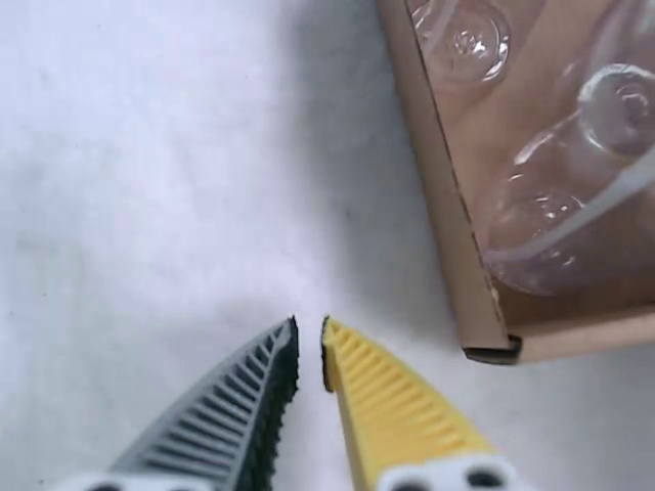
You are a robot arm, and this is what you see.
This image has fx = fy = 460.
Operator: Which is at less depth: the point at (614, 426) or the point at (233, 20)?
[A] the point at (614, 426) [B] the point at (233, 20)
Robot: A
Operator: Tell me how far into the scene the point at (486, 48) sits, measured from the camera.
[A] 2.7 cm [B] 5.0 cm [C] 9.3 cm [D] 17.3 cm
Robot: D
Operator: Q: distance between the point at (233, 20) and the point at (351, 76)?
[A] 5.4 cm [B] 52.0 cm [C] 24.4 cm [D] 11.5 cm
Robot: A
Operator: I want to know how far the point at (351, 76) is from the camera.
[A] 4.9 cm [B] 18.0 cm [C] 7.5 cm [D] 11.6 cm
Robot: B
